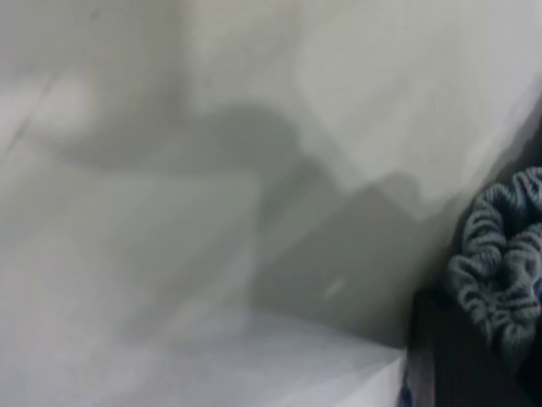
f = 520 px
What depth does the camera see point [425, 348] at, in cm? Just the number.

11.0

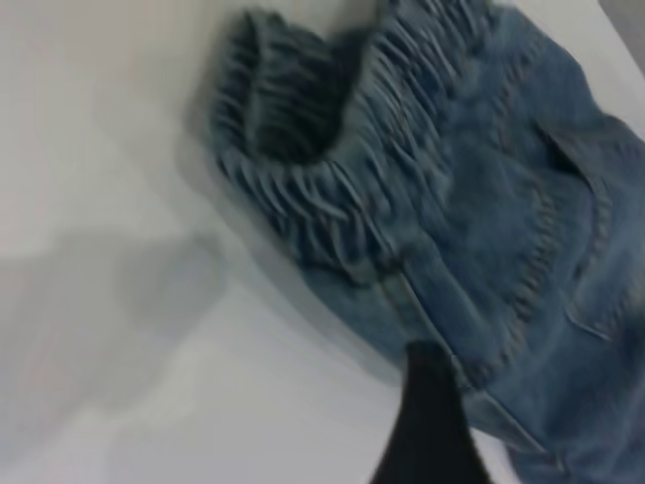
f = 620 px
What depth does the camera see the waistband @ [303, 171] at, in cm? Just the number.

19.3

